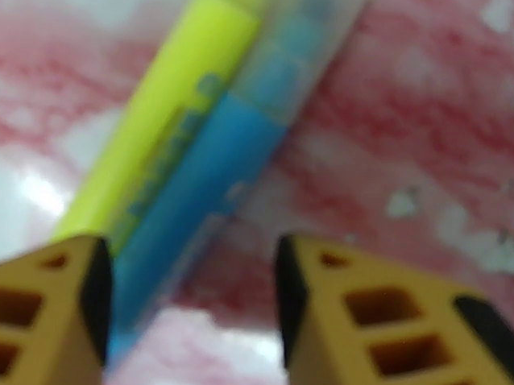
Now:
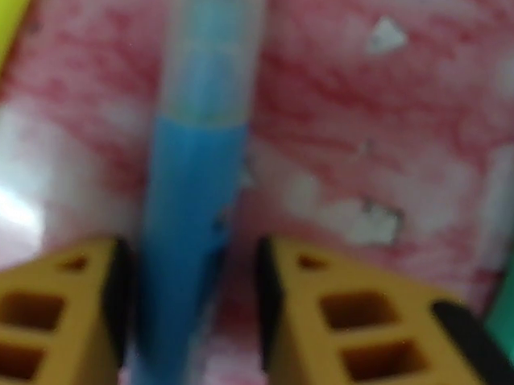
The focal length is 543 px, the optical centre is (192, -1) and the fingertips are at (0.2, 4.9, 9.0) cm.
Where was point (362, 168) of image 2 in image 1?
[502, 204]
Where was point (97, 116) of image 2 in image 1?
[293, 145]
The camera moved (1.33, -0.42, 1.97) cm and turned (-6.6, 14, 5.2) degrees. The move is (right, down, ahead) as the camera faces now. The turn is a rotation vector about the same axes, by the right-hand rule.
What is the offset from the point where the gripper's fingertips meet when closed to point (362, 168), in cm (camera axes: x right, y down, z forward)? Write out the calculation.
In image 1: (502, 204)
Lens distortion: too large to triangulate
Estimated depth ≈ 9.3 cm
Right of the camera ≈ 3.1 cm
Down from the camera ≈ 3.1 cm
From the fingertips = (right, down, depth) - fingertips = (3.1, 3.1, 9.3) - (0.2, 4.9, 9.0) = (2.9, -1.8, 0.3) cm
If I closed now, would that point be between the fingertips? maybe
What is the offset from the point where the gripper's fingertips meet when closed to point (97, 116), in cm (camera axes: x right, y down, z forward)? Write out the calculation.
In image 1: (293, 145)
Lens distortion: too large to triangulate
Estimated depth ≈ 9.4 cm
Right of the camera = (x - centre x) · depth / focal length = (97 - 192) · 9.4 / 543 = -1.6 cm
Down from the camera = (y - centre y) · depth / focal length = (116 - (-1)) · 9.4 / 543 = 2.0 cm
From the fingertips = (right, down, depth) - fingertips = (-1.6, 2.0, 9.4) - (0.2, 4.9, 9.0) = (-1.8, -2.9, 0.4) cm
If I closed now, would that point be between the fingertips? no
